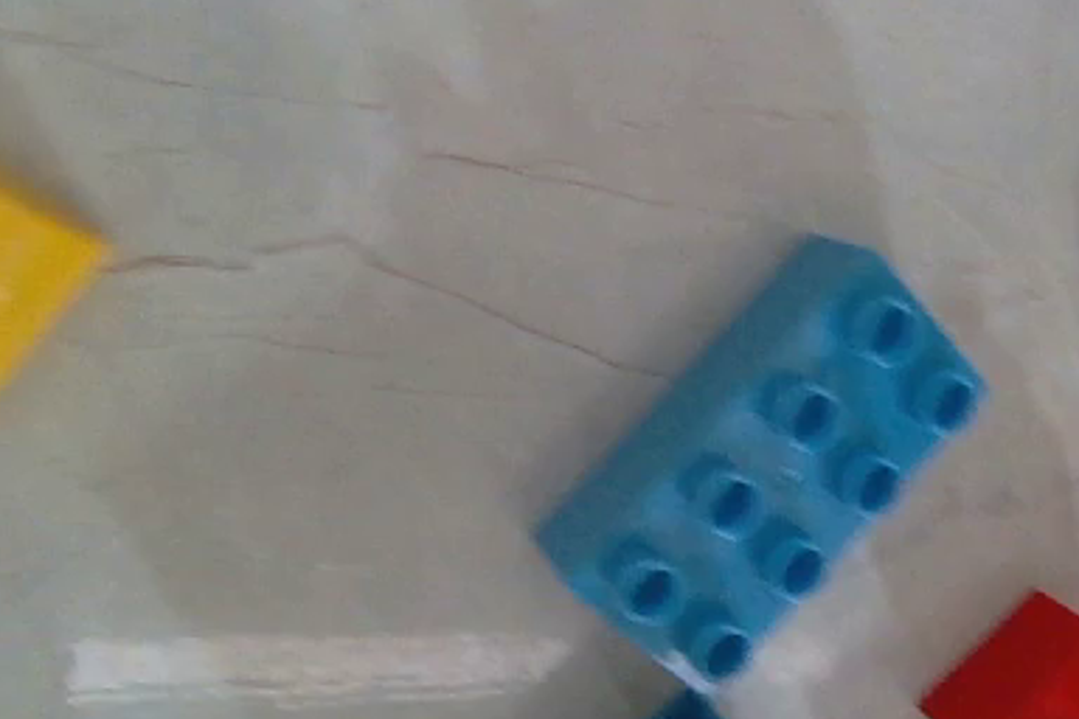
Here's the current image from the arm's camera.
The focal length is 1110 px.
Does the wider blue lego seen at (x=768, y=462) measure less than 0.01 m in width? Reply YES or NO.
Answer:
NO
Which lateral direction should the wider blue lego seen at (x=768, y=462) be displaced in so that it is horizontally centred in the frame, the camera remaining stationary?
Answer:
left
